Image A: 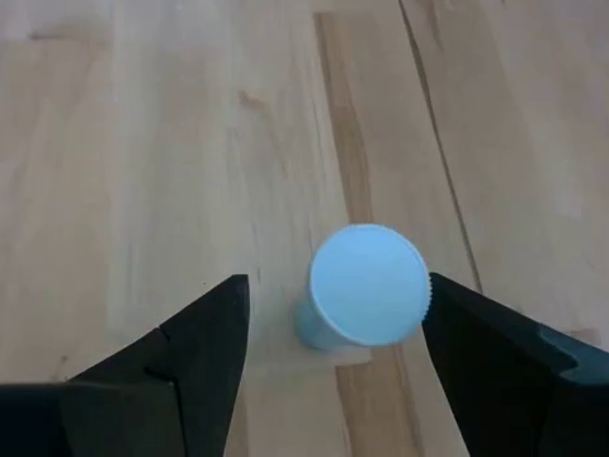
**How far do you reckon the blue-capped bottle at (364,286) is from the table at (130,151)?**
Approximately 11.4 centimetres.

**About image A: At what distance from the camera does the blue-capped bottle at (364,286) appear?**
Approximately 8.6 centimetres.

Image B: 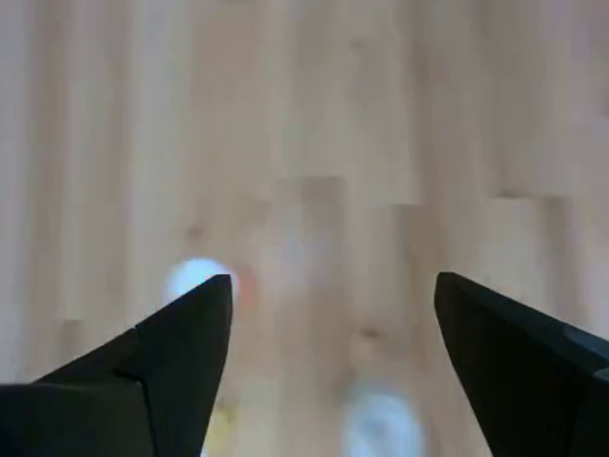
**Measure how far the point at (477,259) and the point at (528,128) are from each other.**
Approximately 8.5 centimetres.

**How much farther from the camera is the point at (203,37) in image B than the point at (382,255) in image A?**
17.8 centimetres.

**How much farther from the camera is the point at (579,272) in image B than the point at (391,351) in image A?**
8.8 centimetres.

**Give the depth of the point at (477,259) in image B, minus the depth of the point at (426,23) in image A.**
3.9 centimetres.

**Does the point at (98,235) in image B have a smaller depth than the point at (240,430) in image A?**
No.

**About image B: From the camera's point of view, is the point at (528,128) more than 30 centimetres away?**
No.

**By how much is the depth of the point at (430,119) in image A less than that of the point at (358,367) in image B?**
5.4 centimetres.

